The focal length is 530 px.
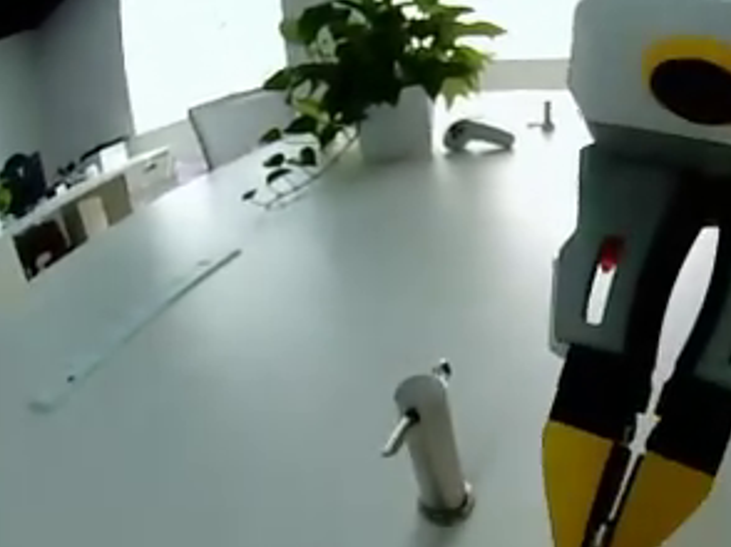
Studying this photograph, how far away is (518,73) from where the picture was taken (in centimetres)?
236.7

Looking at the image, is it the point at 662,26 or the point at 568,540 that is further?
the point at 568,540

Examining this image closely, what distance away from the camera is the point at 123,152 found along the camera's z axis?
11.573 ft

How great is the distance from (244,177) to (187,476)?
899 mm

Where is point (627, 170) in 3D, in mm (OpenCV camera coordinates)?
(72, -33, 138)

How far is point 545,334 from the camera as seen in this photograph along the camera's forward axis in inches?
12.63

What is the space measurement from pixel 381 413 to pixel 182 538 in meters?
0.128

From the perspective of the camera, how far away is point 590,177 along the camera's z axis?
14.6cm

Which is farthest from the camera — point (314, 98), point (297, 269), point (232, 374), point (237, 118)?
point (237, 118)

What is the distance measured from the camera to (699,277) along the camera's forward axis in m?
0.353

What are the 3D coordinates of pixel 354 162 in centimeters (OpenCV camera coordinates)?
(-2.9, -20.3, 96.8)

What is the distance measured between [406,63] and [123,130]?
4082 mm

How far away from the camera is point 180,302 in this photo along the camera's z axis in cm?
52.5

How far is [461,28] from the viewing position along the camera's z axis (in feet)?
2.690

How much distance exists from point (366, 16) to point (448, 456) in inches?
33.29

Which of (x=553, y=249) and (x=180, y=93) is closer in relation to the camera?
(x=553, y=249)

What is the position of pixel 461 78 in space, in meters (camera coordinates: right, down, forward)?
(0.144, -0.349, 0.886)

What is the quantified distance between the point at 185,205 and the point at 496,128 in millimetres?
595

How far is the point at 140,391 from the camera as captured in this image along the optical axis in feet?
1.246

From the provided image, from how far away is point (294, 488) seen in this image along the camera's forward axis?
24.7cm

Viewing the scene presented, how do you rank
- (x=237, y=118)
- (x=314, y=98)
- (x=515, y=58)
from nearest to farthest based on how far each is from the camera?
(x=314, y=98)
(x=237, y=118)
(x=515, y=58)

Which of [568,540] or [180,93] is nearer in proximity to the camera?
[568,540]

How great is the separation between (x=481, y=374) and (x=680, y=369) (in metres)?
0.184
